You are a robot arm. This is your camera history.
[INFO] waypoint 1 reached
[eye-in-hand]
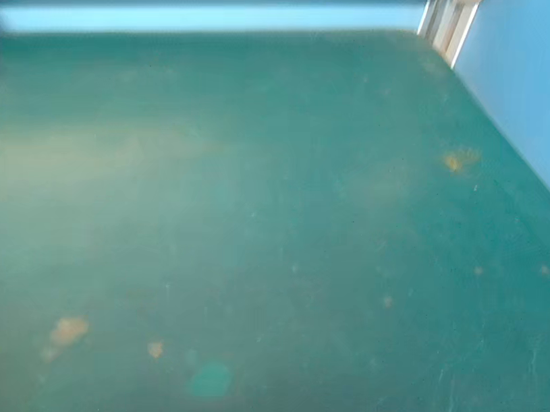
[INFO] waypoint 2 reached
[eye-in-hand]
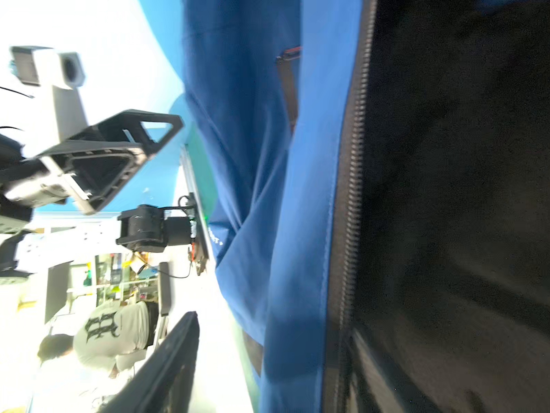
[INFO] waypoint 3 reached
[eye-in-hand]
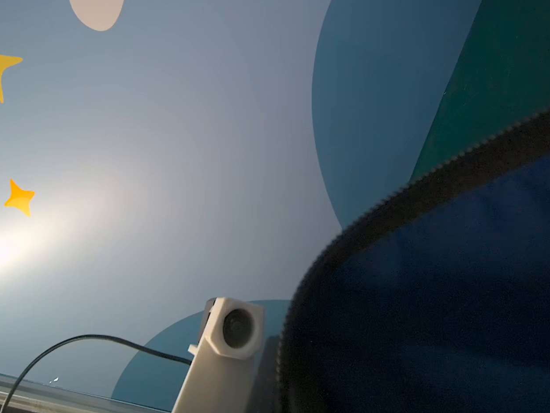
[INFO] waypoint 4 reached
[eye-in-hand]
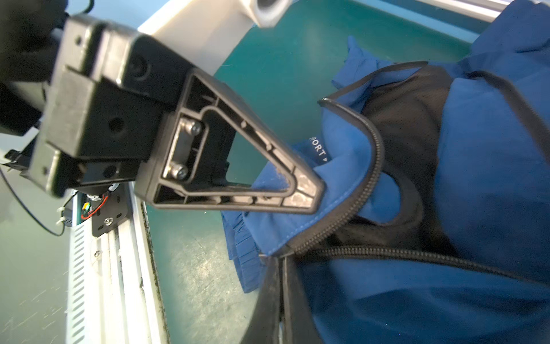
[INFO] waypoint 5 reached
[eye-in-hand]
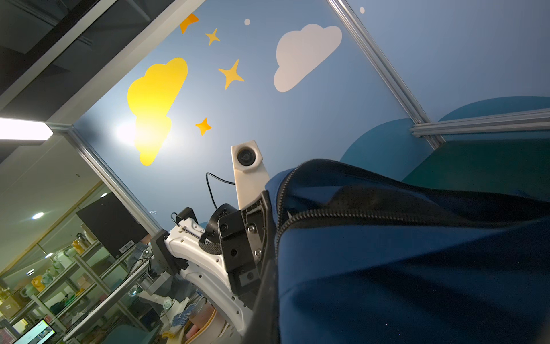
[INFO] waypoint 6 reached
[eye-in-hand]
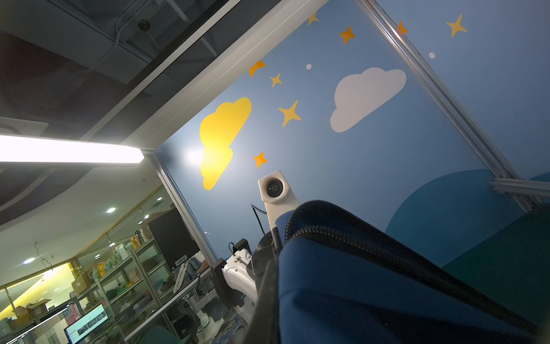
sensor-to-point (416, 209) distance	26.8 inches
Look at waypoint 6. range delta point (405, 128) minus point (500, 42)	9.8 inches
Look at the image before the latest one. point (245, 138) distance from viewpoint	29.2 inches
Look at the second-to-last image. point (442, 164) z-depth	24.2 inches
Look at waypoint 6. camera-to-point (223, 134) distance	32.2 inches
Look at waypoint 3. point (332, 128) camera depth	19.6 inches
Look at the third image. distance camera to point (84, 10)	17.2 inches
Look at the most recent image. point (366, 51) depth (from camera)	28.9 inches
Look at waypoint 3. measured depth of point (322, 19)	17.6 inches
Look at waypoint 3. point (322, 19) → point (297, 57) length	2.5 inches
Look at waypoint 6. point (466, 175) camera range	26.0 inches
